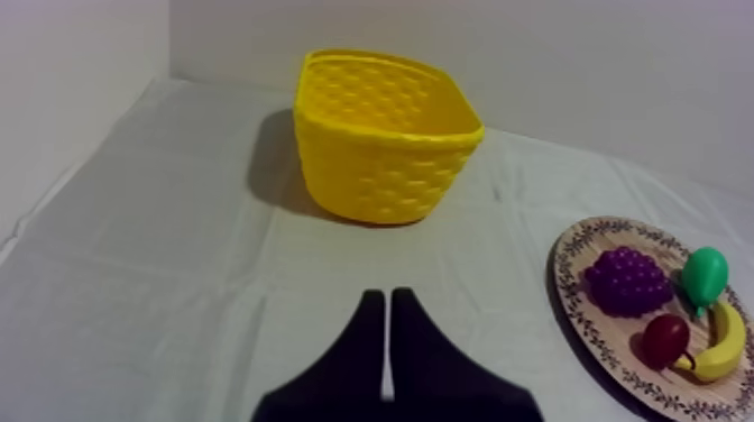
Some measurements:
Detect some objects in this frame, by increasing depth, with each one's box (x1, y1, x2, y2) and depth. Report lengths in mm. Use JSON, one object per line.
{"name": "round patterned plate", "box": [553, 217, 754, 421], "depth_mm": 314}
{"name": "yellow banana", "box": [673, 301, 746, 382], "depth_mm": 324}
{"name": "dark red plastic fruit", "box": [642, 314, 690, 370], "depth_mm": 335}
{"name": "yellow plastic basket", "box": [294, 49, 484, 224], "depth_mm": 372}
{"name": "purple grape bunch", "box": [585, 246, 673, 318], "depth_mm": 382}
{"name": "green plastic fruit", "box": [681, 247, 728, 318], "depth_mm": 411}

